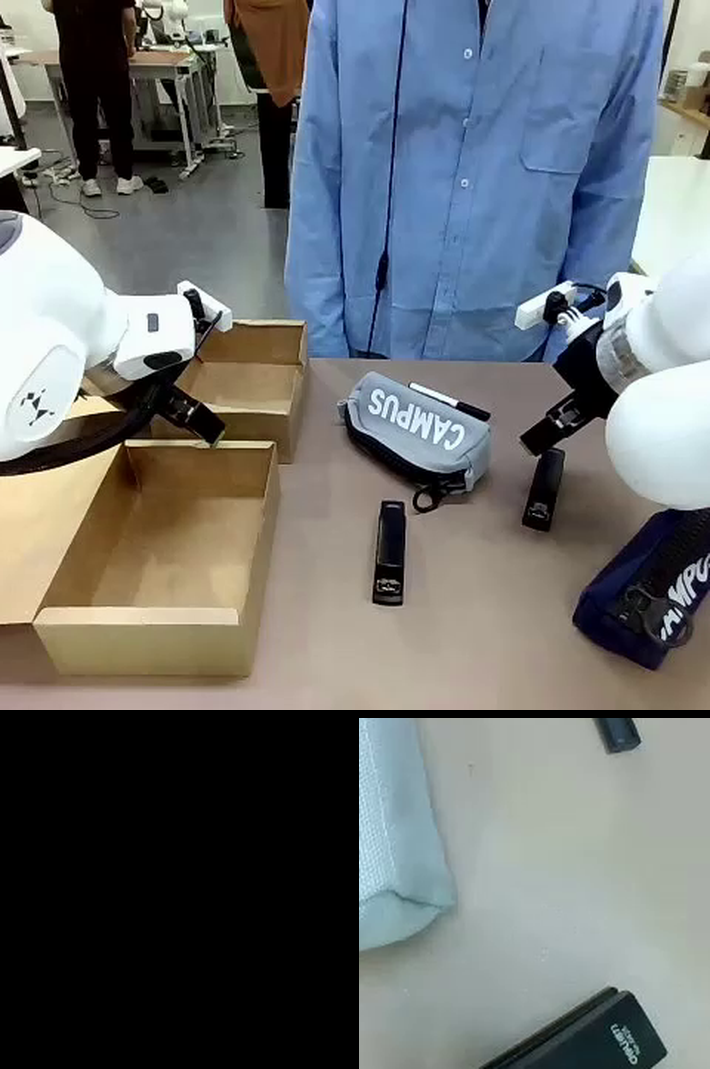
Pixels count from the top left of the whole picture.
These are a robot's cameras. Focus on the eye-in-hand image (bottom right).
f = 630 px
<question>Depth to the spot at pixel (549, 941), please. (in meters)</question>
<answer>0.256 meters</answer>
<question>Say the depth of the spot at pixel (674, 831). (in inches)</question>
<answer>10.7 inches</answer>
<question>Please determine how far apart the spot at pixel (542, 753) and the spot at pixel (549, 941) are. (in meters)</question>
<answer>0.082 meters</answer>
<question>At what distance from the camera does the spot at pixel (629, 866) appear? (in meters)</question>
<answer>0.266 meters</answer>
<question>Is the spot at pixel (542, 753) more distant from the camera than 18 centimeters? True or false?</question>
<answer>true</answer>
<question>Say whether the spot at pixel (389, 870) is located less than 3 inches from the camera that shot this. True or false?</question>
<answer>false</answer>
